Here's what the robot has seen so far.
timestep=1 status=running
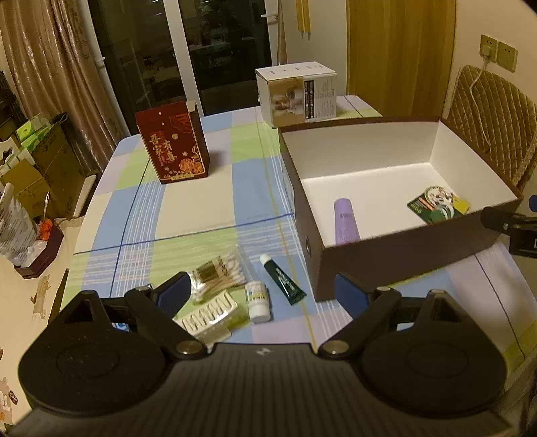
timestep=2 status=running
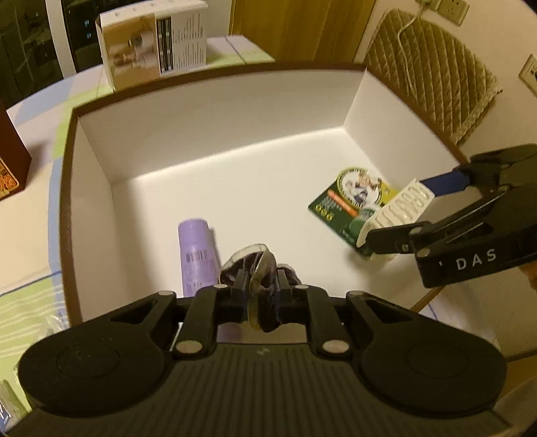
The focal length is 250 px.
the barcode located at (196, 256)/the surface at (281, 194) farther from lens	the surface at (281, 194)
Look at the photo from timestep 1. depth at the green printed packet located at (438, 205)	37 centimetres
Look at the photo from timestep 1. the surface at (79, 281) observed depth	35 centimetres
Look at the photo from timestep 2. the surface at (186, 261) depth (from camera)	20 centimetres
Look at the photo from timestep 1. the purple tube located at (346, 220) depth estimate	36 centimetres
